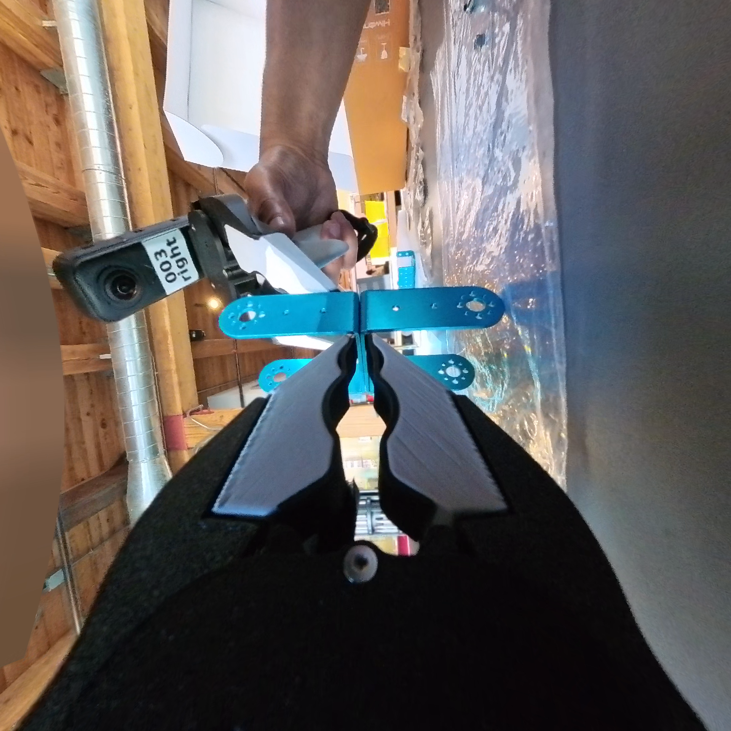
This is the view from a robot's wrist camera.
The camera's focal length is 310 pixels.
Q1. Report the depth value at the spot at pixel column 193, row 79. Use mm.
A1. It's 515 millimetres away.

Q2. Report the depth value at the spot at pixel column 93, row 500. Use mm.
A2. It's 2333 millimetres away.

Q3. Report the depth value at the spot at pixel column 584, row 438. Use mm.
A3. It's 86 millimetres away.

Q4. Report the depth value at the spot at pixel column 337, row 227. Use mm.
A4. It's 238 millimetres away.

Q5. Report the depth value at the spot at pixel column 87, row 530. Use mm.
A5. It's 2608 millimetres away.

